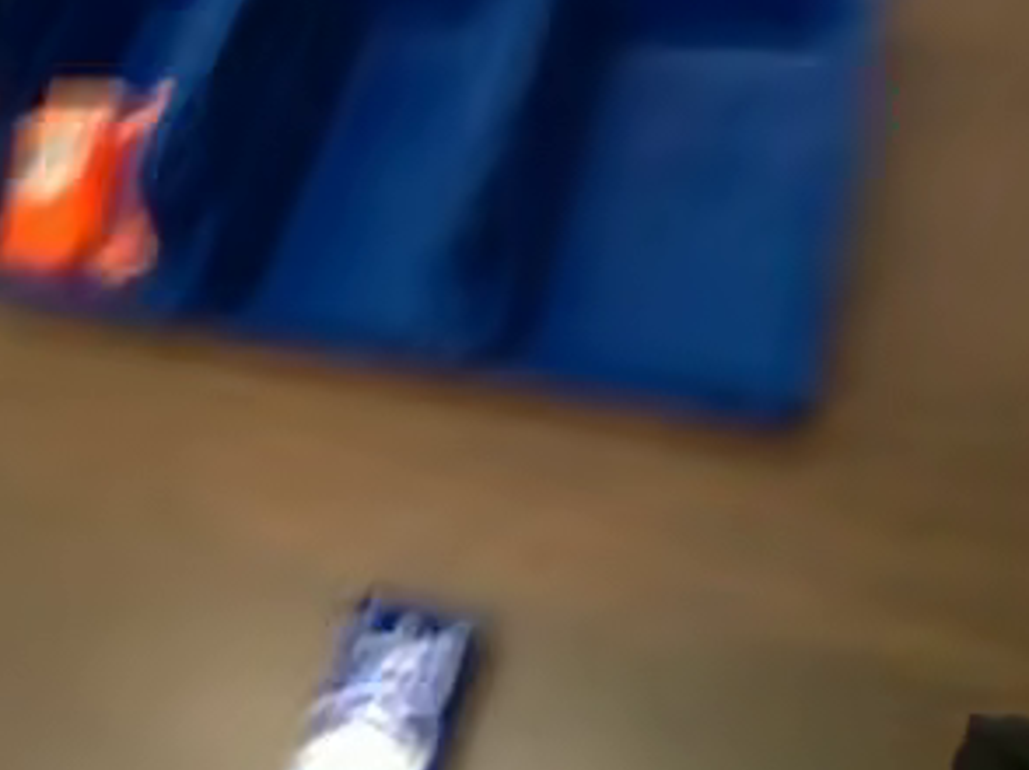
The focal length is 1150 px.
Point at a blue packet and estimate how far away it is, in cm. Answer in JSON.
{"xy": [379, 747], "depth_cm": 30.6}
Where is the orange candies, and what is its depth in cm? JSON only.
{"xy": [75, 194], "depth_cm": 41.1}
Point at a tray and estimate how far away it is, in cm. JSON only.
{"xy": [722, 257], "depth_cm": 37.7}
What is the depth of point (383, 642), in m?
0.321
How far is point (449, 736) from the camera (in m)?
0.321
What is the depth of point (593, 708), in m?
0.324
